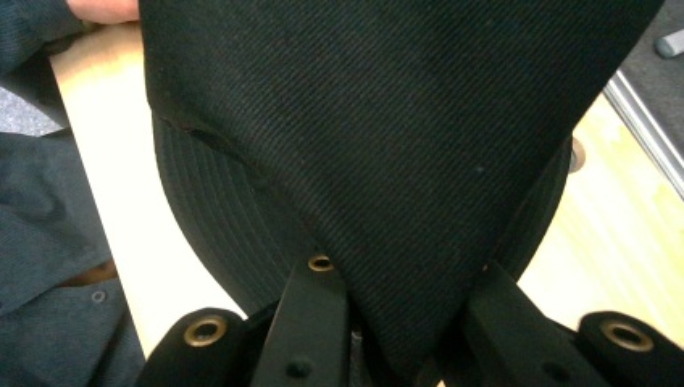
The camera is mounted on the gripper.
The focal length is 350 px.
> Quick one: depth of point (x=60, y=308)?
Around 0.372 metres.
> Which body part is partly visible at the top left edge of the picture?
A person's hand
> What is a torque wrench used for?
It tightens a bolt or nut to a specific torque.
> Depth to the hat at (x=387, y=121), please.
Around 0.067 metres.
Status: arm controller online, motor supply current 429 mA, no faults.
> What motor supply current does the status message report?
429 mA
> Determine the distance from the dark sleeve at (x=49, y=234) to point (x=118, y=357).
Around 0.158 metres.
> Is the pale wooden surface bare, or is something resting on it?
Something is resting on it
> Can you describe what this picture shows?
A black fabric hat with a stitched brim lies on a pale wooden table in front of a dark gripper, with a person in dark clothing at the left edge.
